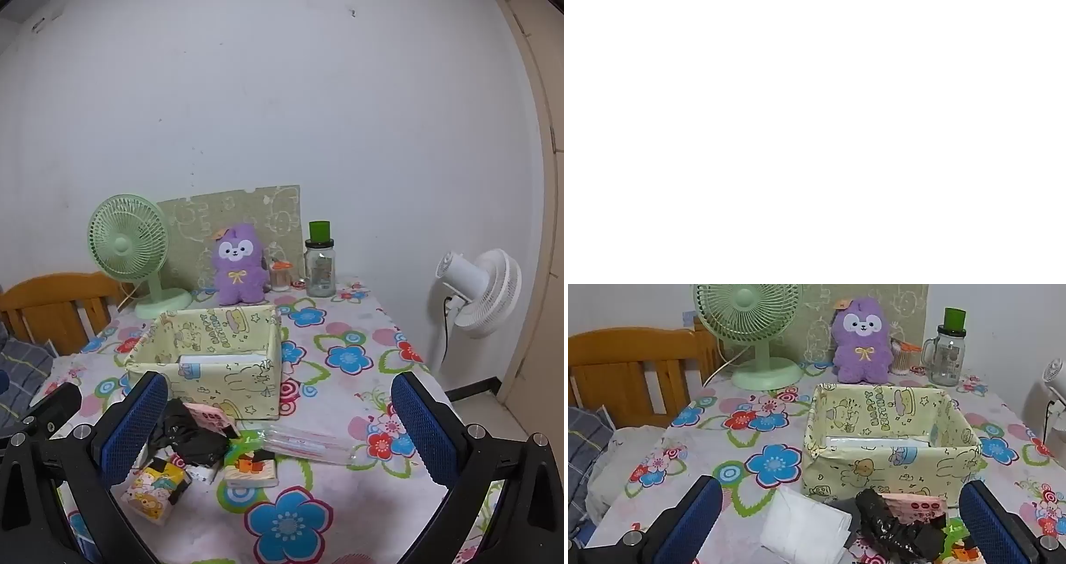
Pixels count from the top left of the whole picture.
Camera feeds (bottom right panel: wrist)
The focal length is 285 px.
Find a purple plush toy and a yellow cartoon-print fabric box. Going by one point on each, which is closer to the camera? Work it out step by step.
Purple plush toy: at (862, 342), depth ≈ 63.9 cm
Yellow cartoon-print fabric box: at (885, 467), depth ≈ 28.4 cm
Comparison: 28.4 < 63.9
Closer to the camera: yellow cartoon-print fabric box
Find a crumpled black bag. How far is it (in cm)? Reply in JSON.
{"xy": [897, 529], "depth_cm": 24.3}
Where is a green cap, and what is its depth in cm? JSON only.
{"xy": [954, 319], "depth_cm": 60.6}
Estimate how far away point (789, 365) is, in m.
0.684
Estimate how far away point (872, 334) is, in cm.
64.7
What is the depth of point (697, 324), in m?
0.679
